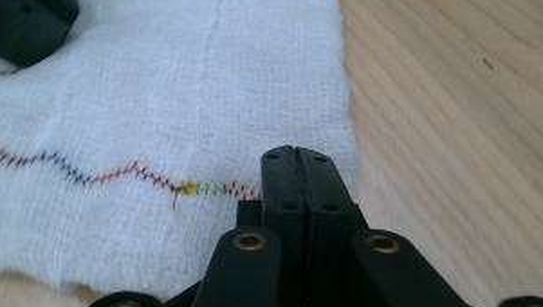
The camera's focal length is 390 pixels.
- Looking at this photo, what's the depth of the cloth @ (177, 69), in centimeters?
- Roughly 13.0 centimeters from the viewpoint.
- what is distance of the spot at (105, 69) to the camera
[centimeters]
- I'd say 13.5 centimeters.
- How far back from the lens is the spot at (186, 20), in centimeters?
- About 15.3 centimeters.
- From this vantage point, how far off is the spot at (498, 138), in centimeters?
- The spot at (498, 138) sits about 13.3 centimeters away.
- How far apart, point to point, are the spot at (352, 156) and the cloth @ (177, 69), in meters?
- About 0.064 meters, straight-line.
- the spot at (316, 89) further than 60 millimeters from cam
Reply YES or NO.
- YES
